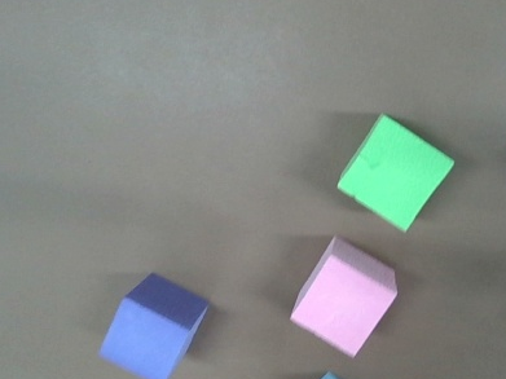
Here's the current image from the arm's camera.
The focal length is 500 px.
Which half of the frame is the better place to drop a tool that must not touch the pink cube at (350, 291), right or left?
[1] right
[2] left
[2] left
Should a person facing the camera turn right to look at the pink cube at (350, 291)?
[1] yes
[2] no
[2] no
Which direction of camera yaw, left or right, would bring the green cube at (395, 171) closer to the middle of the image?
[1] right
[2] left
[1] right
